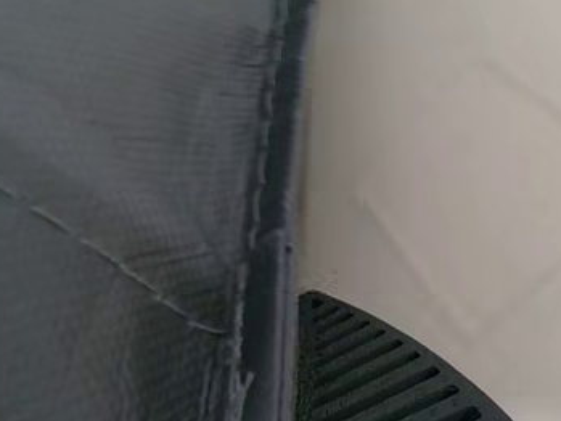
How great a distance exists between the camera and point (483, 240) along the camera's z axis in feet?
0.505

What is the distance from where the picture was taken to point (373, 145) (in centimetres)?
19.2

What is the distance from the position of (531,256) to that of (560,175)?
0.067 feet

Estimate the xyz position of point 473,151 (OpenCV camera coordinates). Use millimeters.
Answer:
(51, -15, 167)

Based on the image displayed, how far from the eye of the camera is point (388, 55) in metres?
0.204

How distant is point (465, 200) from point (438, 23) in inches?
2.46

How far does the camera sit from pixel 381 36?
209mm

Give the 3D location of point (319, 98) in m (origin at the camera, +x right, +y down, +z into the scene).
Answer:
(0.013, -0.038, 0.218)

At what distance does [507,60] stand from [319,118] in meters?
0.065

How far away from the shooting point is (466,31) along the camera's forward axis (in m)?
0.185

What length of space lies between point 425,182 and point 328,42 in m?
0.070

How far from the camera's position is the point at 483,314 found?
0.146m

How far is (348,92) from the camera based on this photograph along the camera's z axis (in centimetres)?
21.0

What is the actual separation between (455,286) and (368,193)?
0.143ft

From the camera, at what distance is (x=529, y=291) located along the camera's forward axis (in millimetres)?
141

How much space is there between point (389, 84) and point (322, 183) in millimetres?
37

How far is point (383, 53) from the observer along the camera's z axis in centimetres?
20.6

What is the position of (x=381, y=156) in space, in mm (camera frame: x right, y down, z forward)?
(30, -16, 189)
